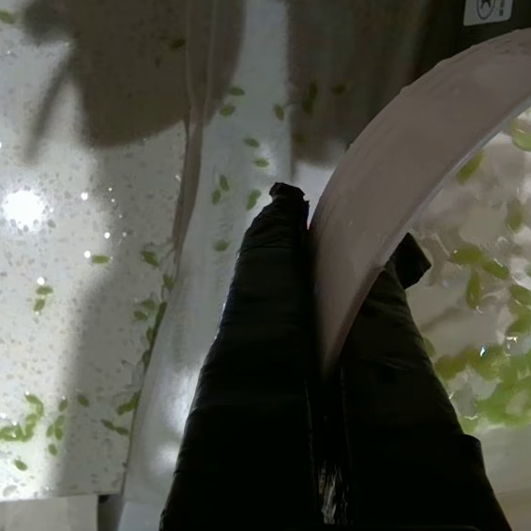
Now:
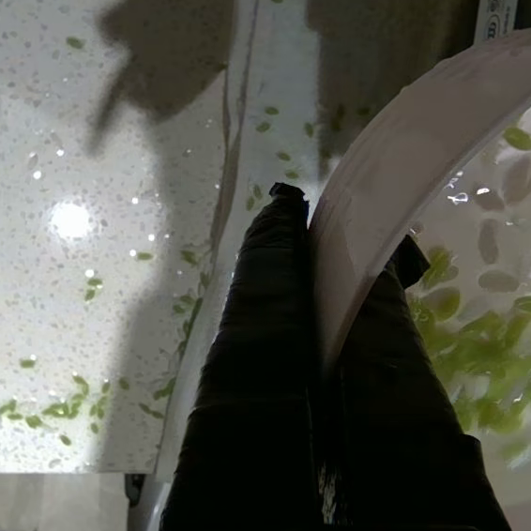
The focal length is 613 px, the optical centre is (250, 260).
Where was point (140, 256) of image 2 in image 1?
[94, 259]
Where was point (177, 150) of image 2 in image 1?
[131, 139]
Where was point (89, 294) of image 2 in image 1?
[38, 303]
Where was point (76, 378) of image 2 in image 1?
[29, 397]
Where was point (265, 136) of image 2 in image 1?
[229, 120]
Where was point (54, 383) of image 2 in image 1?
[4, 404]
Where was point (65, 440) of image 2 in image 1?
[19, 465]
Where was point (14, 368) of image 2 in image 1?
out of view
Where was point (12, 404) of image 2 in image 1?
out of view
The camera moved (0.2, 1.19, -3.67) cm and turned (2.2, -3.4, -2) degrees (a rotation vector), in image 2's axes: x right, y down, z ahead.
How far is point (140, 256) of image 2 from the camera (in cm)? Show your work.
Same point in image 1: (94, 259)
Lens distortion: small
With the camera's turn undone = (94, 259) rotated by (-2.2, 3.4, 2) degrees = (132, 278)
Parallax in y = 278 - 256 = 22 px
Pixels from centre = 278 - 260 = 18 px
Depth = (focal length * move down - pixels from centre * move ahead) / parallax = (613 * 1.19 - 18 * (-3.67)) / 22 = (729.47 - (-66.06)) / 22 = 795.53 / 22 = 36.2 cm
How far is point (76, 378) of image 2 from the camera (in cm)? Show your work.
Same point in image 1: (29, 397)
Lens distortion: small
With the camera's turn undone = (29, 397) rotated by (-2.2, 3.4, 2) degrees = (63, 412)
Parallax in y = 412 - 378 = 34 px
Pixels from centre = 412 - 260 = 152 px
Depth = (focal length * move down - pixels from centre * move ahead) / parallax = (613 * 1.19 - 152 * (-3.67)) / 34 = (729.47 - (-557.84)) / 34 = 1287.31 / 34 = 37.9 cm
